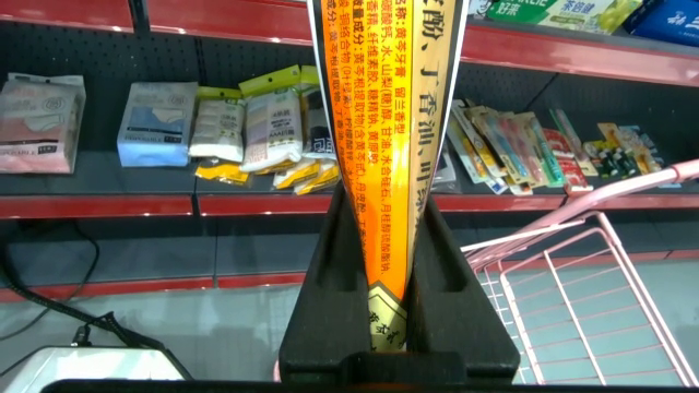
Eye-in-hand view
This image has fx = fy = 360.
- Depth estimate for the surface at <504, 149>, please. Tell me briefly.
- In this image, the depth of the surface at <504, 149> is roughly 34.1 inches.
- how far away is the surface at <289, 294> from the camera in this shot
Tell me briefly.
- The estimated depth of the surface at <289, 294> from the camera is 44.5 inches.
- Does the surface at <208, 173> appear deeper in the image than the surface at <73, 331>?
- No.
